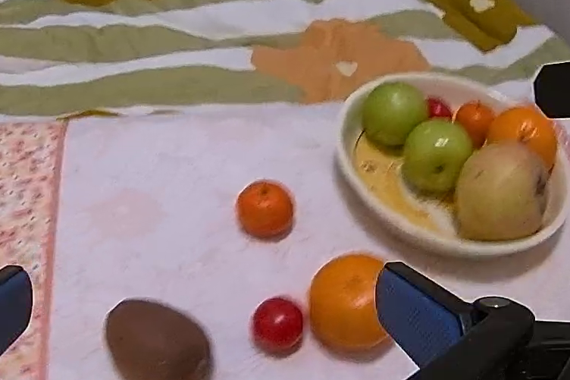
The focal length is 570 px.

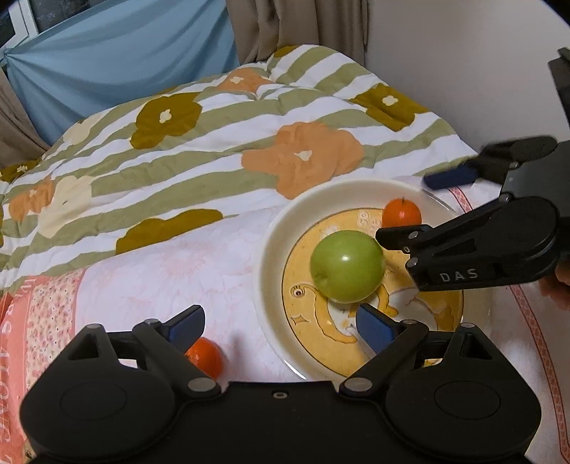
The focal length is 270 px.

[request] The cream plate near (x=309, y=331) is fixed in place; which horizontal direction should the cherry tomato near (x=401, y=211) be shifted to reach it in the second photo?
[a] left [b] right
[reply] [a]
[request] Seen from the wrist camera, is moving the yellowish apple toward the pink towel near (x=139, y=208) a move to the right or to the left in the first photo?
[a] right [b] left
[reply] [b]
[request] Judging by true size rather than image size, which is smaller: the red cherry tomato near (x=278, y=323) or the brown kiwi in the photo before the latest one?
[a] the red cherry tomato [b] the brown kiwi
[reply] [a]
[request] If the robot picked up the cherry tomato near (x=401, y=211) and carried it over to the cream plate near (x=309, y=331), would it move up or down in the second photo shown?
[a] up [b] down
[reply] [b]
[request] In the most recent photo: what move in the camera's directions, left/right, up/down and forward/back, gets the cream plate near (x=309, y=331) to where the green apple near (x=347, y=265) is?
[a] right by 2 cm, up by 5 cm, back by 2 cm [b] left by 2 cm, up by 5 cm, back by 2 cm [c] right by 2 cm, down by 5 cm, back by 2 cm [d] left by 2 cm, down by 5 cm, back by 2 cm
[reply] [a]
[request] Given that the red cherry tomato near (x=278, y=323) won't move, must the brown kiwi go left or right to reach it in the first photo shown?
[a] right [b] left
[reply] [a]
